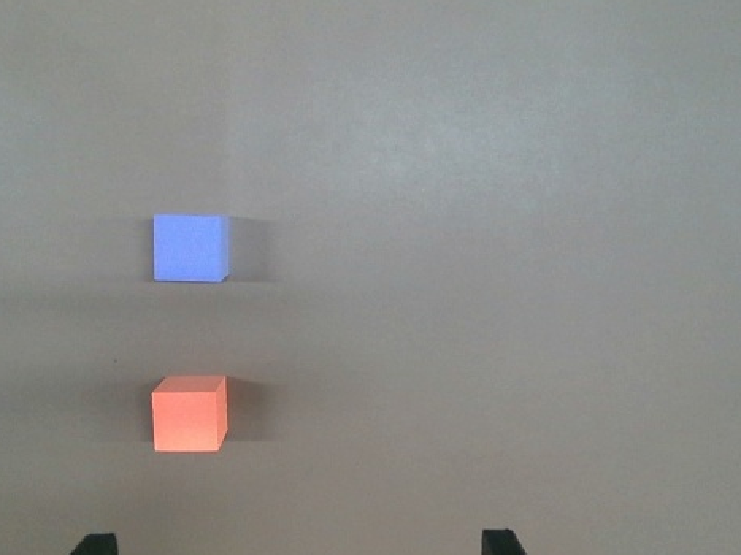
distance from camera to the orange block located at (188,403)?
[a] 59.0 cm
[b] 82.8 cm
Answer:
a
distance from camera to the blue block located at (191,243)?
[a] 55.6 cm
[b] 17.3 cm
[c] 31.0 cm
Answer:
a
Teleop here, how wide is the blue block located at (191,243) so I can set the jaws?
[a] 9.8 cm
[b] 6.6 cm
Answer:
b
Is the orange block located at (188,403) more than 4 cm in width?
[a] Yes
[b] No
Answer:
a
